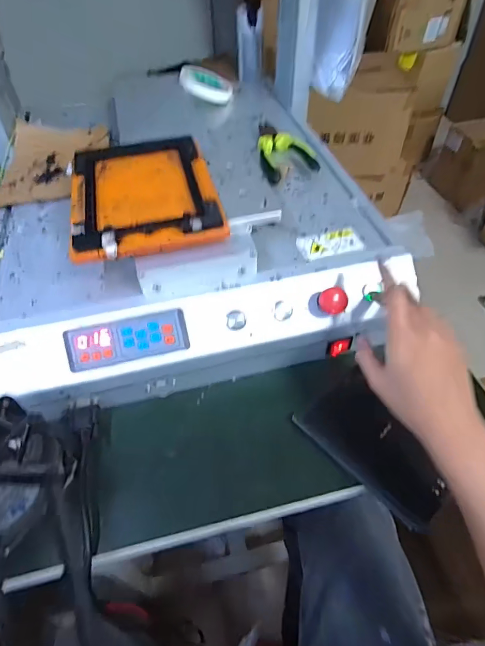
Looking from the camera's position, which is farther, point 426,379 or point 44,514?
point 44,514

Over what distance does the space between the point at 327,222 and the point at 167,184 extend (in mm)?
189

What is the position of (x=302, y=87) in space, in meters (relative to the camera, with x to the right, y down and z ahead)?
(0.097, -0.386, 0.670)

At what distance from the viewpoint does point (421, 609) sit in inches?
18.43

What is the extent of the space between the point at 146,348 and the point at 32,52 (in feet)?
5.246

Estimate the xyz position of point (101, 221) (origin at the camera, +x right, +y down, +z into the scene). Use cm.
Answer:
(-14.2, -10.2, 40.9)

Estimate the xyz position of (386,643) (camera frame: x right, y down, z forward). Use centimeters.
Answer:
(14.5, 32.4, 41.3)

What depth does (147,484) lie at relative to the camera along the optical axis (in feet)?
1.361

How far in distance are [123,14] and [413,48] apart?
119.3 cm

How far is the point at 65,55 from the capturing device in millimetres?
1569

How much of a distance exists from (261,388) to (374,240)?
0.212 m

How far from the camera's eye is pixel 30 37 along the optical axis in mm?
1436

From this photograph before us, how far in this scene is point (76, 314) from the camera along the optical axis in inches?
15.84

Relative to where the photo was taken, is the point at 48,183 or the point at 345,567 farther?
the point at 48,183

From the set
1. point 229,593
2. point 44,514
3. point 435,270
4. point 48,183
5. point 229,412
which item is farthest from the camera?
point 435,270

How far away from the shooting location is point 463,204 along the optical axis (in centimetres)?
184.4

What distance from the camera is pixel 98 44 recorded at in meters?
1.660

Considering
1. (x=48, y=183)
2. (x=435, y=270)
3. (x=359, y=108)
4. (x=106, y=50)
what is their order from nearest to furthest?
(x=48, y=183), (x=359, y=108), (x=106, y=50), (x=435, y=270)

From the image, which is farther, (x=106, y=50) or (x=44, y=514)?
(x=106, y=50)

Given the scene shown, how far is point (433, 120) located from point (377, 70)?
18.04 inches

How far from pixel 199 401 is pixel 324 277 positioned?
0.197 metres

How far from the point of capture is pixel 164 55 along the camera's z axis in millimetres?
1890

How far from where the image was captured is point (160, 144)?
1.683 ft
